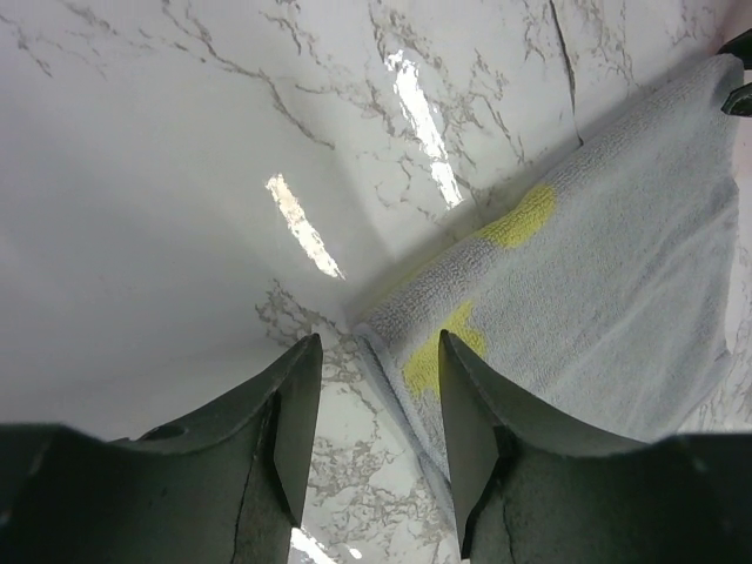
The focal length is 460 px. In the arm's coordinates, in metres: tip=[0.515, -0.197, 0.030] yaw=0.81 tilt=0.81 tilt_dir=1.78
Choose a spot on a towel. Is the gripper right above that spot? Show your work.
Towel: pixel (589, 294)
Where the gripper would land: (374, 339)
Error right in the image ≈ 0.126 m
Error up in the image ≈ -0.005 m (measured in the arm's xy plane; from this camera angle, the point appears above the landing spot)
Image right, in the arm's axes = (cos(yaw), sin(yaw)) = (cos(0.81), sin(0.81)) = (0.689, 0.724)
Image up, in the arm's axes = (-sin(yaw), cos(yaw)) = (-0.724, 0.689)
Move = error right · image right + error up · image up = 0.126 · (0.689, 0.724) + (-0.005) · (-0.724, 0.689) = (0.090, 0.088) m
Goal = tip + move = (0.515, -0.197) + (0.090, 0.088) = (0.605, -0.109) m
Distance to move = √(0.090² + 0.088²) = 0.126 m
Lined up (within 0.02 m)? 0.126 ≥ 0.02, so no
